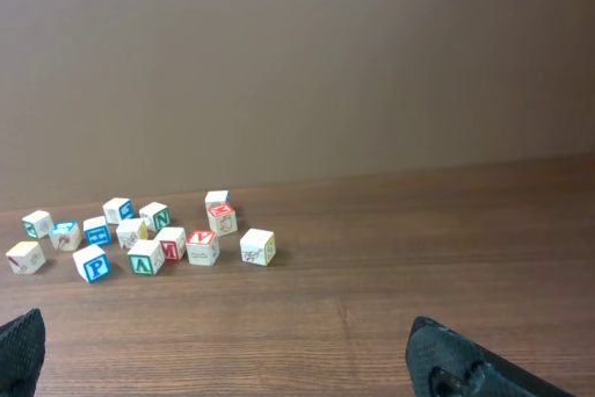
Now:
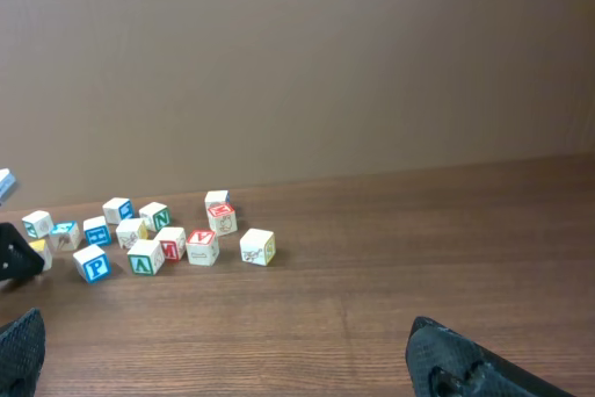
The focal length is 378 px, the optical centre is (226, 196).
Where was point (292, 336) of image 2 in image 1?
[293, 336]
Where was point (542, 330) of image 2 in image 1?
[542, 330]
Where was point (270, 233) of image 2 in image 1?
[270, 234]
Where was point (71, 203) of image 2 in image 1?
[71, 203]
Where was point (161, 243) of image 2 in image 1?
[161, 243]
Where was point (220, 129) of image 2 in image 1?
[221, 129]
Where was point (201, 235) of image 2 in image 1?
[201, 235]
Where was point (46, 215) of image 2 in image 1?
[47, 215]
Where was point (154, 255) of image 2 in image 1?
[155, 256]
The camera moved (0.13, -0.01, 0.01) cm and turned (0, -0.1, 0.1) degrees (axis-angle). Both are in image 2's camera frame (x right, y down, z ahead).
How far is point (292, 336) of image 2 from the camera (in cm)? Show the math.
Same point in image 1: (293, 336)
Lens distortion: small
Corrected for the turn = (293, 336) rotated by (0, 0.1, -0.1) degrees = (294, 336)
Disparity in x = 294 - 292 = 2 px, too small to triangulate
Estimated depth: about 32.9 cm
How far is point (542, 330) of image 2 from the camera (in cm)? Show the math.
Same point in image 1: (542, 330)
Lens distortion: small
Corrected for the turn = (542, 330) rotated by (0, 0.1, -0.1) degrees = (543, 330)
Disparity in x = 543 - 542 = 1 px, too small to triangulate
Estimated depth: about 29.9 cm
